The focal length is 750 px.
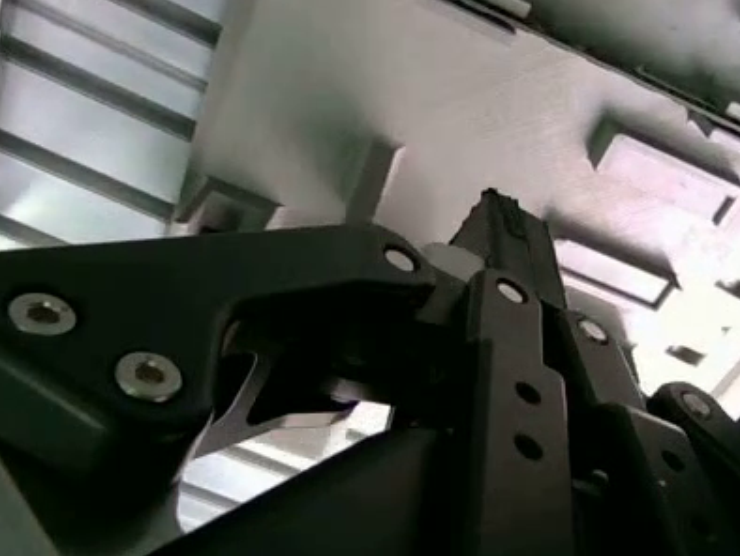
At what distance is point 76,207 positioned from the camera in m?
0.33

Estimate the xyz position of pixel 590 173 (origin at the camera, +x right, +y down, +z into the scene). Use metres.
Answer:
(0.085, -0.040, 0.281)

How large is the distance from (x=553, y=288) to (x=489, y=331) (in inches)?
1.38

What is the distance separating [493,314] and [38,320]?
0.06m

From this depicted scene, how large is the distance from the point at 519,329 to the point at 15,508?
0.07m

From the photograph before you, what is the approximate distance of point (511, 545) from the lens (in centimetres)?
7.0

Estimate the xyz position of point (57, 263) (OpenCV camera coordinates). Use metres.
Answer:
(-0.035, -0.002, 0.088)

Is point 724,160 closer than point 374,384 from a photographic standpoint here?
No

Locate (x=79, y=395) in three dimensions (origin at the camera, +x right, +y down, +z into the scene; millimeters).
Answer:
(-27, 11, 73)

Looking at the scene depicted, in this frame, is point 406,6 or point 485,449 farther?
point 406,6

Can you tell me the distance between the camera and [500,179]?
0.29 metres

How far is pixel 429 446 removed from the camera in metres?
0.09

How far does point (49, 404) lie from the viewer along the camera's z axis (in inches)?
2.90

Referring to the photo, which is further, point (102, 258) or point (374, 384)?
point (374, 384)

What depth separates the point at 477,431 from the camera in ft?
0.28

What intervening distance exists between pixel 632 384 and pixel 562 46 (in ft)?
0.50

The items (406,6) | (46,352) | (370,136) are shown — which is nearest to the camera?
(46,352)

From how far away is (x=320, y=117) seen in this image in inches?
11.24

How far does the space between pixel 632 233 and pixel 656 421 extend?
0.20 metres

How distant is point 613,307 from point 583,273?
0.094 feet

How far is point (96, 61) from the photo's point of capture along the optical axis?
11.56 inches

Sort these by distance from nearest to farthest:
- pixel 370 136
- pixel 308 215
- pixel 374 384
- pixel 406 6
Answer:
pixel 374 384, pixel 406 6, pixel 370 136, pixel 308 215

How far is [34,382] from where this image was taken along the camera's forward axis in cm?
7.4
